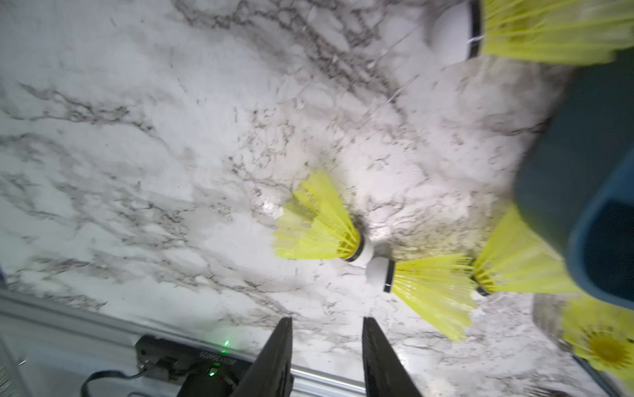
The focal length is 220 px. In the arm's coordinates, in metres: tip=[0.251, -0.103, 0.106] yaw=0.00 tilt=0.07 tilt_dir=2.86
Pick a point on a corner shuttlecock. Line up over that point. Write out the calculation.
Corner shuttlecock: at (315, 233)
Going straight down, the gripper lands at: (329, 233)
Offset right in the picture ≈ -0.009 m
Offset up in the picture ≈ 0.001 m
Picture right, in the arm's axes = (cos(yaw), sin(yaw)) = (cos(0.00), sin(0.00)) = (1.000, 0.000)
Picture up, in the arm's axes = (-sin(yaw), cos(yaw)) = (0.000, 1.000)
Move = offset right × picture right + offset up × picture up = -0.009 × (1.000, 0.000) + 0.001 × (0.000, 1.000) = (-0.009, 0.001) m
Goal = tip + move = (0.251, -0.103) + (-0.009, 0.001) = (0.242, -0.102) m
Length of the move = √((-0.009)² + 0.001²) = 0.009 m
Already lined up (within 0.02 m)? 0.009 < 0.02, so yes
